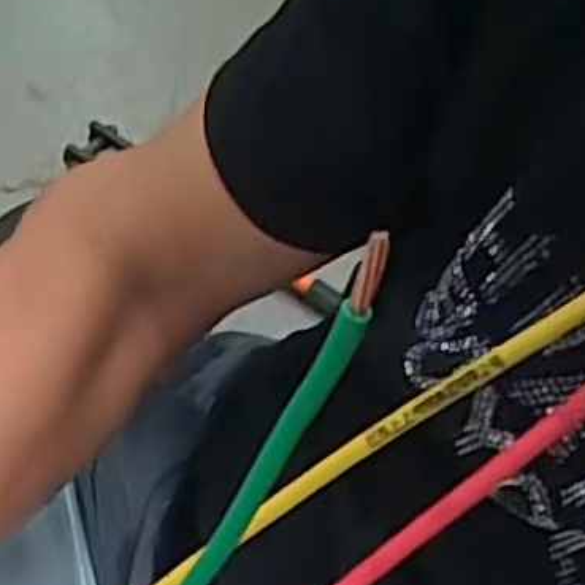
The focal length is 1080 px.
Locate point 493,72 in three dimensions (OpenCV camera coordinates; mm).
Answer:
(55, -61, 322)

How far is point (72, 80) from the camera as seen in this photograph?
1.477 metres

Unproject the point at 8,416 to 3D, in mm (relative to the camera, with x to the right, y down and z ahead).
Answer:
(-106, 46, 394)

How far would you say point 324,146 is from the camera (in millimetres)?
368

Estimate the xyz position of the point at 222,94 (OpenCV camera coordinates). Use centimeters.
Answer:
(-2.6, -7.1, 40.1)

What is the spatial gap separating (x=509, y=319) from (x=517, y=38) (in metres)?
0.077

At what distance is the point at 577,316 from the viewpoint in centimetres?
28.9

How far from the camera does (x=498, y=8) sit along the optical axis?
0.318 meters

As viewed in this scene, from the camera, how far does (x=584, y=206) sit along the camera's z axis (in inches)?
11.94

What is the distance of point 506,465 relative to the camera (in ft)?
0.948

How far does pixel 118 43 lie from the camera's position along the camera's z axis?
1540 millimetres

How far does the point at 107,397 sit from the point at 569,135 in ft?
0.699

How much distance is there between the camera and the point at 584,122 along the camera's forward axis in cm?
29.8

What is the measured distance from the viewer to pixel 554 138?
306mm
